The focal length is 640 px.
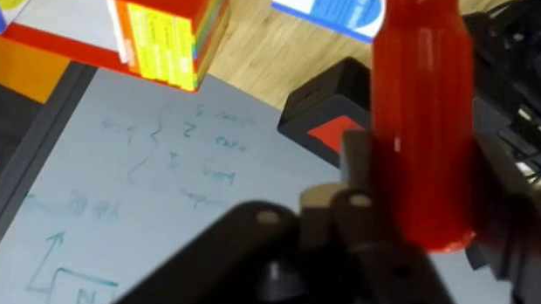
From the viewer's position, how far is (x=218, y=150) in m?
1.275

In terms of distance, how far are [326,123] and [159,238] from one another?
0.609 metres

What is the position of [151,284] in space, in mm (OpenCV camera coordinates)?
(-18, 20, 104)

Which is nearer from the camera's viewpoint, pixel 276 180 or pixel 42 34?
pixel 42 34

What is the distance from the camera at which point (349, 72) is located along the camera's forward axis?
2.095ft

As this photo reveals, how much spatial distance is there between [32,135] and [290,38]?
718 millimetres

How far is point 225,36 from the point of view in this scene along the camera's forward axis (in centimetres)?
67.4

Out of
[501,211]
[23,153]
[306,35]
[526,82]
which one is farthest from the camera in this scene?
[23,153]

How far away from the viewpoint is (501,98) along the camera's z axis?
0.444 meters

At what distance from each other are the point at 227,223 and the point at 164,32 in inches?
17.24

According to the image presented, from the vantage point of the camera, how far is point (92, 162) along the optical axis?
1204 mm

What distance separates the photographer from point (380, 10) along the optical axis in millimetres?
535

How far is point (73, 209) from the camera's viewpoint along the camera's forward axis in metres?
1.164

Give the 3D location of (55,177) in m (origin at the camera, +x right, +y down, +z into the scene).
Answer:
(-0.382, 0.044, 1.177)

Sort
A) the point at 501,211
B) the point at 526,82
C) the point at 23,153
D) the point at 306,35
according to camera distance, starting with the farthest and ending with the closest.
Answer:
the point at 23,153 > the point at 306,35 > the point at 526,82 > the point at 501,211

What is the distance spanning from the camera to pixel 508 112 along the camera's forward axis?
444 mm

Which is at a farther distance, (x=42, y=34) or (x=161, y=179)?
(x=161, y=179)

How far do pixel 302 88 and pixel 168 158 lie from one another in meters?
0.592

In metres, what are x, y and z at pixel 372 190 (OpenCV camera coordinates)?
(0.021, 0.008, 0.134)

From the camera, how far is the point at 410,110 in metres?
0.152

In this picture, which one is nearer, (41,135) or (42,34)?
(42,34)

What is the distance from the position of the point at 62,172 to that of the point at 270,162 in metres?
0.390
